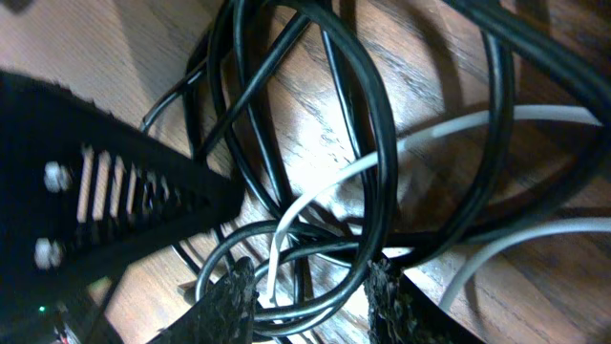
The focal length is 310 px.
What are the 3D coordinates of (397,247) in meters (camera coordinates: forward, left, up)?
(0.097, -0.030, -0.024)

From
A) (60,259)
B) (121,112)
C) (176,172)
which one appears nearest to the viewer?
(60,259)

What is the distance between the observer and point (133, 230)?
0.337 ft

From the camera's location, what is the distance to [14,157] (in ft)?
0.246

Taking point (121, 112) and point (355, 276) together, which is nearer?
point (355, 276)

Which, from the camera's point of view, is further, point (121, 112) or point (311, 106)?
point (121, 112)

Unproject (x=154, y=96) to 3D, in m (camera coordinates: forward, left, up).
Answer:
(0.150, 0.072, 0.036)

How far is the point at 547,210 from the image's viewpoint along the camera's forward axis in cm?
7.4

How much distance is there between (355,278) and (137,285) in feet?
0.774

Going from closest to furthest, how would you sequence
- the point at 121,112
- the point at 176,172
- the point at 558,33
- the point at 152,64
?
the point at 558,33 < the point at 176,172 < the point at 152,64 < the point at 121,112

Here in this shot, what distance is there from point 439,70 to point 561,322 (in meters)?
0.075

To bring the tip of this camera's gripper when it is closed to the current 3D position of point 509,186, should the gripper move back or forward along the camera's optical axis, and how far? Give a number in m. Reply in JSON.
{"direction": "back", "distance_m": 0.017}

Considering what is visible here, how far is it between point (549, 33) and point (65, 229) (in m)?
0.130

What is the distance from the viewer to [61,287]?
0.088 meters

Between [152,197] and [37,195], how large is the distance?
3.2 centimetres

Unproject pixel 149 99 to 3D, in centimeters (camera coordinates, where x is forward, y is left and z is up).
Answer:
(15.3, 7.6, 3.5)

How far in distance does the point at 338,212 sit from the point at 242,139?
0.048m

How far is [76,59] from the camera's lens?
18.1 centimetres

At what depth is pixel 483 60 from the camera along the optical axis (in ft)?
0.234

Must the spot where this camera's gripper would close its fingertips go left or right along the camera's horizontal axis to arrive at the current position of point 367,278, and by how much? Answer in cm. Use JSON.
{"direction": "right", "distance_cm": 1.9}

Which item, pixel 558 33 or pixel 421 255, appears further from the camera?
pixel 421 255

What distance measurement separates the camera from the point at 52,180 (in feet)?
0.269

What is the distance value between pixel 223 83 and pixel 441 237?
0.094 meters

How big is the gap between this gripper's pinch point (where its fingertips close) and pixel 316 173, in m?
0.038

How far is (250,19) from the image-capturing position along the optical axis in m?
0.103

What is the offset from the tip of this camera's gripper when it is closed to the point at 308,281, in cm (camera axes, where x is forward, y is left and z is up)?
(3.8, -0.3, -1.3)

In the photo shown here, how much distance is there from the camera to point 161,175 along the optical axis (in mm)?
106
